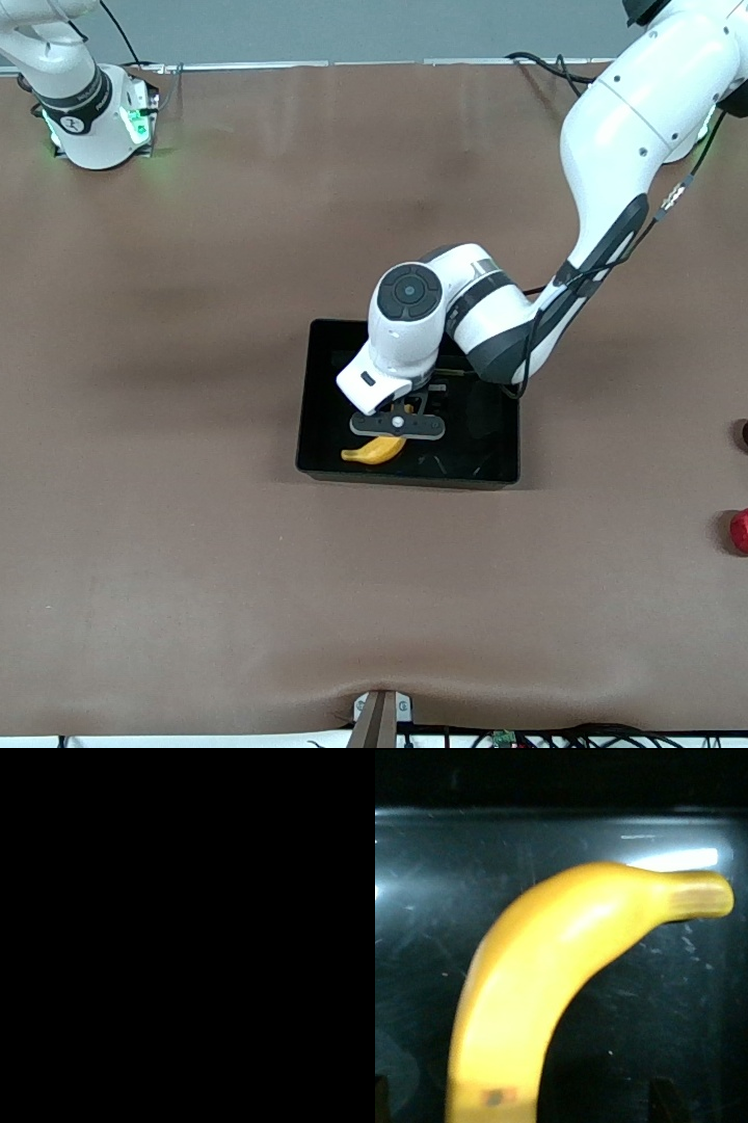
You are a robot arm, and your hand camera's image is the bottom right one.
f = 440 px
The tool-frame vertical offset from the gripper line to the banana @ (520, 999) comes out to 4.3 cm up.
